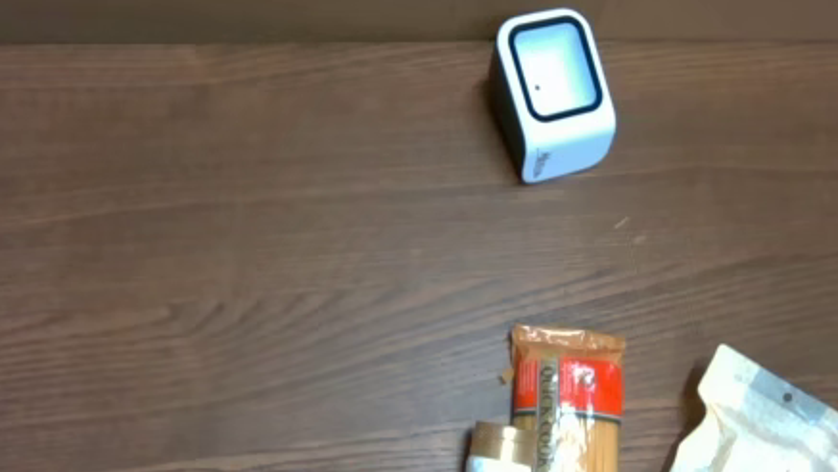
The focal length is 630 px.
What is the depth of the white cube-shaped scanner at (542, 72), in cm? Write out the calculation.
True size ≈ 13.9 cm
Endpoints: (526, 16), (572, 172)
Size in the image = √((572 - 526)² + (172 - 16)²) = 163 px
Depth = focal length × true size / size in the image = 630 × 13.9 / 163 = 53.7 cm
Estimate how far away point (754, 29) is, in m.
0.68
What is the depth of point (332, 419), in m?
0.49
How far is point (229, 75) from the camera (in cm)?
56.5
